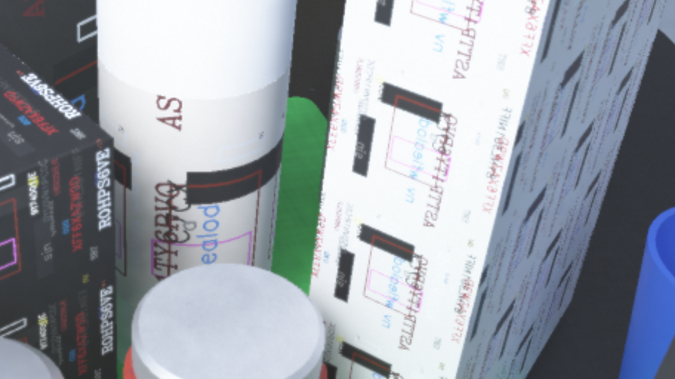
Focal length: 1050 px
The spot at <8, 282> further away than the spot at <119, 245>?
No
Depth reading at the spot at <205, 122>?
38.5 centimetres
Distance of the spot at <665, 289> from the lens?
41.1 centimetres
